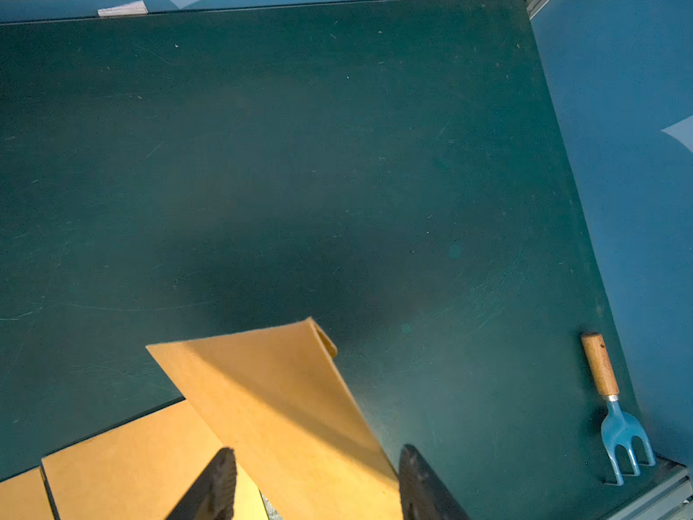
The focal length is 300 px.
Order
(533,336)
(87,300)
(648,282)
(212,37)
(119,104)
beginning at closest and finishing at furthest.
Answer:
(87,300), (119,104), (212,37), (533,336), (648,282)

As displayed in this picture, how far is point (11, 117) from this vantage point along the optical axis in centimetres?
26.1

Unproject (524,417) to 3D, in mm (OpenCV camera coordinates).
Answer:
(233, 197, 405)

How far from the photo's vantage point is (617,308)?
1.615 feet

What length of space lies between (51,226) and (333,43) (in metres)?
0.365

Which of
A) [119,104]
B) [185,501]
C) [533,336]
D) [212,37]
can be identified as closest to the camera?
[185,501]

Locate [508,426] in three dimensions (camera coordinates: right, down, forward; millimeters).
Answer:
(209, 204, 395)

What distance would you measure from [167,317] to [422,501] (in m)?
0.291

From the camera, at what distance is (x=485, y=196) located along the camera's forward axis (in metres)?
0.431

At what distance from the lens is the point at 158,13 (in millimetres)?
321

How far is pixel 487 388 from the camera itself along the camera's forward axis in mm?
393

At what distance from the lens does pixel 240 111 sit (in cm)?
33.5

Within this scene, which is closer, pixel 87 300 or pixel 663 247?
pixel 87 300

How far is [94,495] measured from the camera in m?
0.239

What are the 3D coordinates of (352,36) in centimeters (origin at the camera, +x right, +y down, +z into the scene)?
(0.4, -26.0, 39.8)

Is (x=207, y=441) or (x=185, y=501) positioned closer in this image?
(x=185, y=501)

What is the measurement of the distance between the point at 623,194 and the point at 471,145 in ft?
0.761

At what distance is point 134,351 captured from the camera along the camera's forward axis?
0.267 metres

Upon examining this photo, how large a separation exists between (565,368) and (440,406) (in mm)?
203

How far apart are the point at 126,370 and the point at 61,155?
0.207 m

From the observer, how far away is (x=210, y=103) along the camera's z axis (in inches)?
12.80

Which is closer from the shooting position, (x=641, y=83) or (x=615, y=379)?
(x=641, y=83)

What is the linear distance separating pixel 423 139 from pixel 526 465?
0.421 metres
